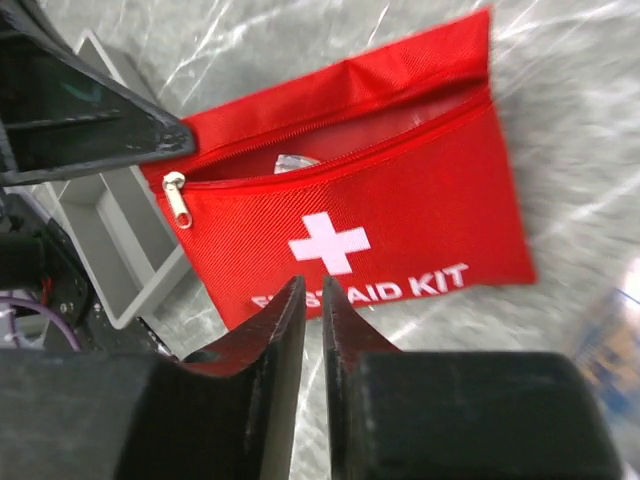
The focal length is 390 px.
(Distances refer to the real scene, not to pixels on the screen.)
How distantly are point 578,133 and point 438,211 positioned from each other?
9.1 cm

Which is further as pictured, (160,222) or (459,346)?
(160,222)

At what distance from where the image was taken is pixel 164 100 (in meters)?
0.349

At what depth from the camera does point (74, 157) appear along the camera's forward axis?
0.622 ft

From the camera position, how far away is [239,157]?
0.204 metres

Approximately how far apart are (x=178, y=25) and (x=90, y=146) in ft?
0.678

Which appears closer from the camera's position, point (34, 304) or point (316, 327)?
point (316, 327)

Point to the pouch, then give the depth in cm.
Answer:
(400, 201), 17.2 cm

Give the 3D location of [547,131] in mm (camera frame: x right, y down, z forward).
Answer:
(116, -56, 205)

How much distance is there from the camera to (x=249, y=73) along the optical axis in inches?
11.89

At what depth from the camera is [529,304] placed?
0.684ft

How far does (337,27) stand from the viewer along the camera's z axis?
265mm

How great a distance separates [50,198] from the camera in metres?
0.441

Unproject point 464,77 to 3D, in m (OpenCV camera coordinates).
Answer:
(0.060, -0.071, 0.172)

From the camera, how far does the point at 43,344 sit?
440 mm

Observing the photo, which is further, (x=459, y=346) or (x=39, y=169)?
(x=459, y=346)

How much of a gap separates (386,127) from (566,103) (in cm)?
9.3

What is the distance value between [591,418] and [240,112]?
7.72 inches
